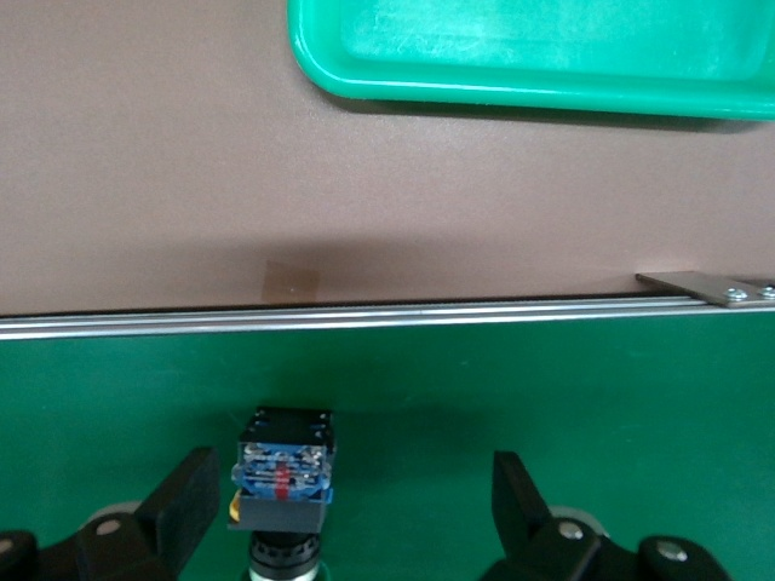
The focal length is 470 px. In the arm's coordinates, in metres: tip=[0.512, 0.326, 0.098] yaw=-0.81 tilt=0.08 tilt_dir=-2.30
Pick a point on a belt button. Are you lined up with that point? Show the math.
Belt button: at (285, 470)
Spot straight below the gripper: (363, 419)
Error right in the image ≈ -0.029 m
Error up in the image ≈ -0.009 m
Image right, in the arm's axes = (cos(yaw), sin(yaw)) = (cos(-0.81), sin(-0.81)) = (0.689, -0.724)
Image up, in the arm's axes = (-sin(yaw), cos(yaw)) = (0.724, 0.689)
Move = error right × image right + error up × image up = -0.029 × (0.689, -0.724) + (-0.009) × (0.724, 0.689) = (-0.026, 0.015) m
Target = tip + move = (0.512, 0.326) + (-0.026, 0.015) = (0.486, 0.341) m
Length of the move = √((-0.026)² + 0.015²) = 0.030 m
Lined up (within 0.02 m)? 0.030 ≥ 0.02, so no
